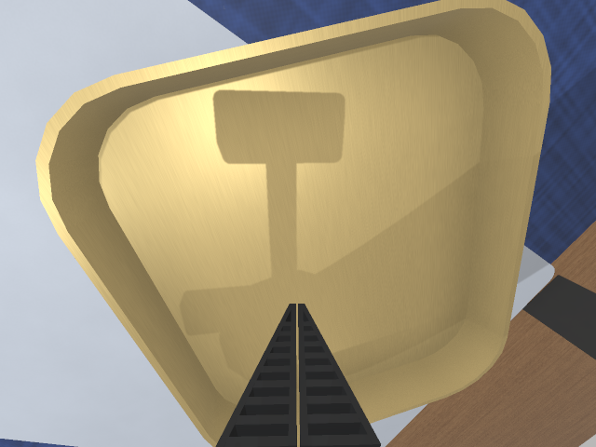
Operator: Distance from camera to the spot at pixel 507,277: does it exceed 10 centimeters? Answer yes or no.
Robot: yes
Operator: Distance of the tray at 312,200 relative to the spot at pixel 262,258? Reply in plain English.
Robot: Best guess: 4.9 centimeters.
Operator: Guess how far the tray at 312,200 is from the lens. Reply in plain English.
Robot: 14.8 centimeters or so.
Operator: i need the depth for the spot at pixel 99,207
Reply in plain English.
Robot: Its depth is about 12.2 centimeters.
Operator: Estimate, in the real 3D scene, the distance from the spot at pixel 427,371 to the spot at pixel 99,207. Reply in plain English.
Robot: 27.0 centimeters
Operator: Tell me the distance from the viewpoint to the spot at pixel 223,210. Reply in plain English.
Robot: I'd estimate 14.2 centimeters.
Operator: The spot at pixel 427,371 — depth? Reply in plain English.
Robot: 21.4 centimeters, roughly.
